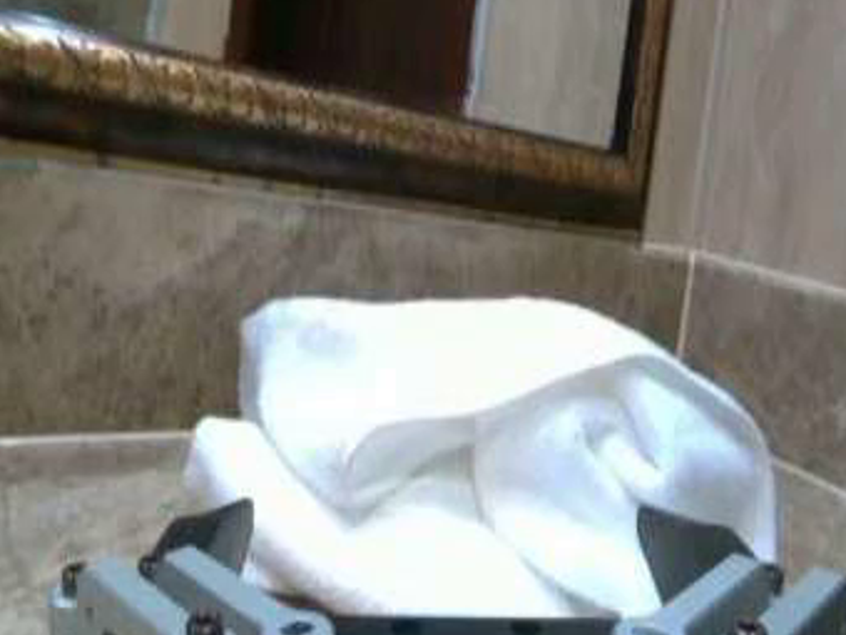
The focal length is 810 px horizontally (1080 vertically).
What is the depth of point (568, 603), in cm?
30.7
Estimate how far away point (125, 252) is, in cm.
46.0
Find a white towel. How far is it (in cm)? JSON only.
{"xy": [441, 459], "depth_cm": 35.8}
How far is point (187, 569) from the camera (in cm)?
15.0
